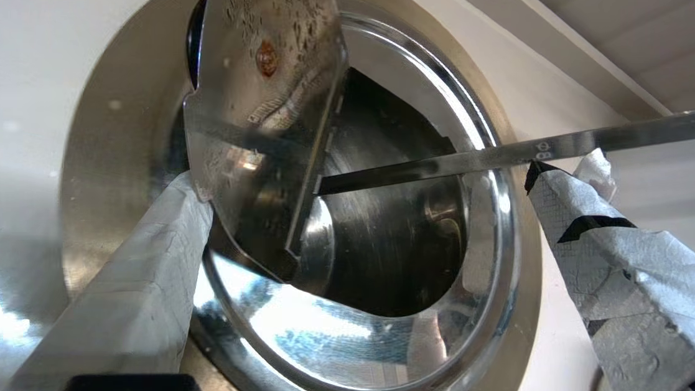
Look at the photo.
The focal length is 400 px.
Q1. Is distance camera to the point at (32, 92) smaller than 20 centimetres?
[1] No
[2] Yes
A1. 2

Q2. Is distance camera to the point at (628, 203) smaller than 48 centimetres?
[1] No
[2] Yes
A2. 2

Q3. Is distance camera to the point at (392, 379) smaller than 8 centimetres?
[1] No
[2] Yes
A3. 1

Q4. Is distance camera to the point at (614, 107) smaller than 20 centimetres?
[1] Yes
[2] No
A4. 2

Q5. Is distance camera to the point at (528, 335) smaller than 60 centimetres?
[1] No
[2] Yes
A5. 2

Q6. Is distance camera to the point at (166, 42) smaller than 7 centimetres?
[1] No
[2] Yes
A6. 1

